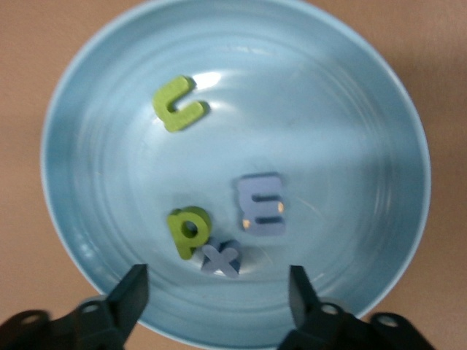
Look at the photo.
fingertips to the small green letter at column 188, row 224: 4.0 cm
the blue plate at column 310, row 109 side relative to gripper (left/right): Right
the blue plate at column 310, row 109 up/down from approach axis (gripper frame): 9.9 cm up
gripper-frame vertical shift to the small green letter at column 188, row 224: 3.3 cm up
